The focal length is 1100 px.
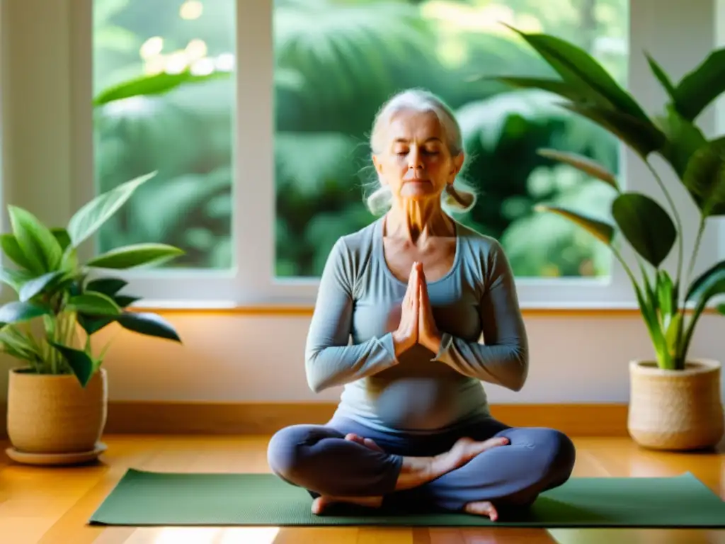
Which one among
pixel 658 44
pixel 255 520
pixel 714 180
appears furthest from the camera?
pixel 658 44

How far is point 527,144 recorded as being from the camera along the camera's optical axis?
3.95 metres

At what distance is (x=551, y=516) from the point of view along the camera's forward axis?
256 centimetres

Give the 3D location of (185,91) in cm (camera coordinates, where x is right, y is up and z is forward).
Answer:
(-63, 65, 393)

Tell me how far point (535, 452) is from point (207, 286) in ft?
5.61

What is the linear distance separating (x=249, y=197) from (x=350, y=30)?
70 cm

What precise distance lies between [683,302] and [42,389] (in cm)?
208

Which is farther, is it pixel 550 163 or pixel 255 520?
pixel 550 163

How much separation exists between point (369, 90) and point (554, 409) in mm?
1303

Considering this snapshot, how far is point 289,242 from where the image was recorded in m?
3.95

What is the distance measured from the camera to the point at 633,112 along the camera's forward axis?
132 inches

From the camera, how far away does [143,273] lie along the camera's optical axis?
392 centimetres

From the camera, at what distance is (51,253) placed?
318 cm

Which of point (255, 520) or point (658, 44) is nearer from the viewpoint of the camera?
point (255, 520)

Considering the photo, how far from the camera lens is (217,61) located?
391cm

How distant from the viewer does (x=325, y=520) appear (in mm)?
2523

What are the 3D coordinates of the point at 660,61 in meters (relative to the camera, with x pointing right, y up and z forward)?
(1.04, 0.74, 3.85)

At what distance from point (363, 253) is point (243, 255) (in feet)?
4.02

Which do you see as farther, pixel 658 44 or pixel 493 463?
pixel 658 44

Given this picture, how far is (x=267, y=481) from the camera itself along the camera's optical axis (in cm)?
296

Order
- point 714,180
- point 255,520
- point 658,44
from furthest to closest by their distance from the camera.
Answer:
point 658,44 → point 714,180 → point 255,520

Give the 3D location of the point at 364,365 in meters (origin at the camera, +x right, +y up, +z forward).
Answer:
(0.00, -0.22, 2.55)

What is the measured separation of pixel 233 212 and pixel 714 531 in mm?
2033
